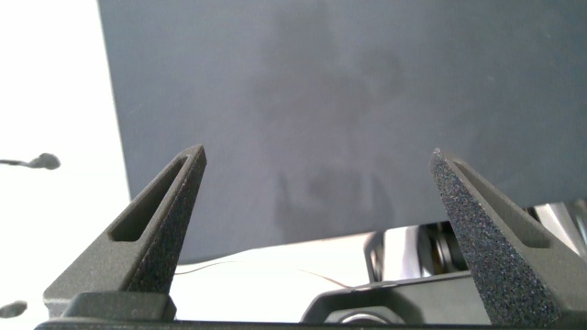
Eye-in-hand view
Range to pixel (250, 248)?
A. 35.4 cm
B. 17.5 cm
A.
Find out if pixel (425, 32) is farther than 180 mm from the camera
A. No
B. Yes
B.
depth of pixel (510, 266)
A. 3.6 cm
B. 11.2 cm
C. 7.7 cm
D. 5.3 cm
C.
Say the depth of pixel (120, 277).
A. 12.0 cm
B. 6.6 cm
B.
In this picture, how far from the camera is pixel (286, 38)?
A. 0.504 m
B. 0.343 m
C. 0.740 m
B.
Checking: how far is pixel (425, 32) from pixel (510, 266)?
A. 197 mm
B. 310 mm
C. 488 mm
B.
